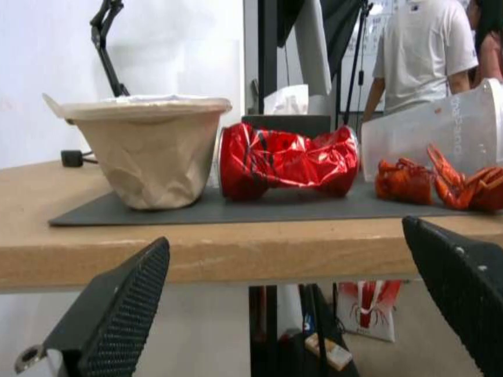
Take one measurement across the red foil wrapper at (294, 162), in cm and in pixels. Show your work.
Physical size ≈ 13.1 cm
Edge pixels: (219, 162), (359, 162)
Size in pixels = 359 − 219 = 140 px
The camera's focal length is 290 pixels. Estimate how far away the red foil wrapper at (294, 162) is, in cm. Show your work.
Depth = focal length × physical size / size in pixels = 290 × 13.1 / 140 = 27.1 cm
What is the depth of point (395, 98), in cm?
175.2
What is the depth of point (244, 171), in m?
0.255
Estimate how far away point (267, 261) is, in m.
0.191
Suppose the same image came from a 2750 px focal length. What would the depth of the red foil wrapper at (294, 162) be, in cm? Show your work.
Depth = focal length × physical size / size in pixels = 2750 × 13.1 / 140 = 257.3 cm
